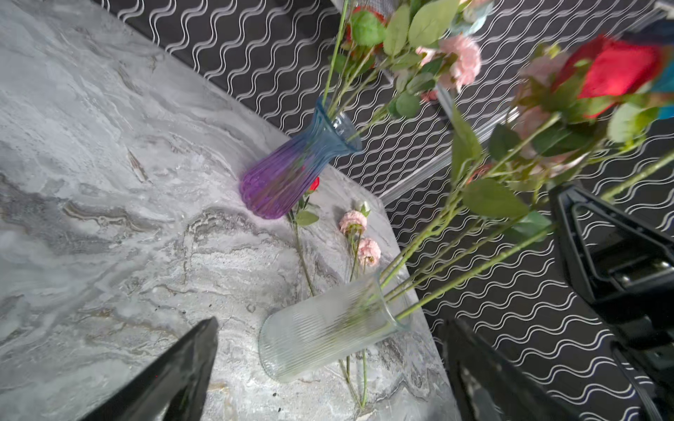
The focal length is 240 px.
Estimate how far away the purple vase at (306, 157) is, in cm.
40.7
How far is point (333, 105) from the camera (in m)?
0.361
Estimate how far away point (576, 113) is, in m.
0.193
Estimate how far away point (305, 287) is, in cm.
44.5
